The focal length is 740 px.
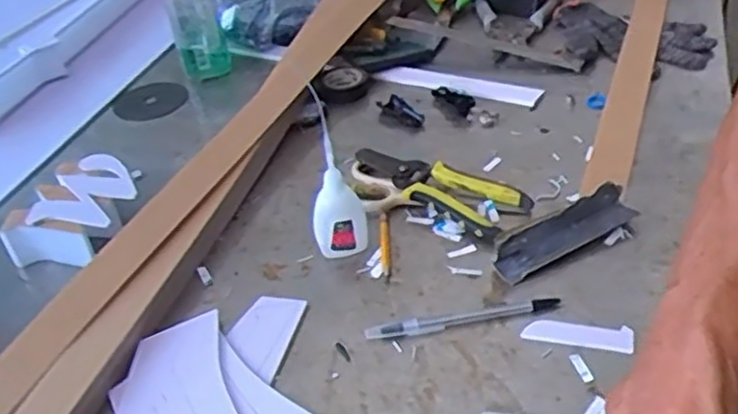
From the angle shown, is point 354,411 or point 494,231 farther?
point 494,231

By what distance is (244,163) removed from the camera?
0.710m

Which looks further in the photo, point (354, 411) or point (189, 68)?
point (189, 68)

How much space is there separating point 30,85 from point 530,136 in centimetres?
60.9

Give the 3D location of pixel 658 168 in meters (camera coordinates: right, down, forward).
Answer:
(0.272, -0.036, 0.692)

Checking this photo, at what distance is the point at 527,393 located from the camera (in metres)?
0.503

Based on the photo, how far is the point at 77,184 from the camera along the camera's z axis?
2.241 feet

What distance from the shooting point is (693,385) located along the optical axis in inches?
11.27

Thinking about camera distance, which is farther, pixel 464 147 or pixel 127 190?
pixel 464 147

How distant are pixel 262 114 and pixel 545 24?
16.09 inches

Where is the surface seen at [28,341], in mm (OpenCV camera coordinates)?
(-250, 99, 541)

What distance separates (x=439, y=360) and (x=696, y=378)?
0.862 ft

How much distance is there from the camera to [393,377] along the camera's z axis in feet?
1.730

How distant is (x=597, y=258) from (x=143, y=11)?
0.807m

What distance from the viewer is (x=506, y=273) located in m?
0.607

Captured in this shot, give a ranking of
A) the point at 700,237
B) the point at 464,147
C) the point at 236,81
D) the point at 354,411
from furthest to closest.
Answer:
the point at 236,81, the point at 464,147, the point at 354,411, the point at 700,237

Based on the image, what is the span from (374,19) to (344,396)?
56.3 centimetres

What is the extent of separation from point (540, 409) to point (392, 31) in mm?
584

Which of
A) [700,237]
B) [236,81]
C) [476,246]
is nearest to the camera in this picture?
[700,237]

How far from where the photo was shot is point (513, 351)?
21.08 inches

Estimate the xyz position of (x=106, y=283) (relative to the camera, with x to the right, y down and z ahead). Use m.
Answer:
(-0.207, 0.060, 0.581)

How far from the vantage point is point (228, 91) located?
0.899 meters

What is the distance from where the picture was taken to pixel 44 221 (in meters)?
0.645
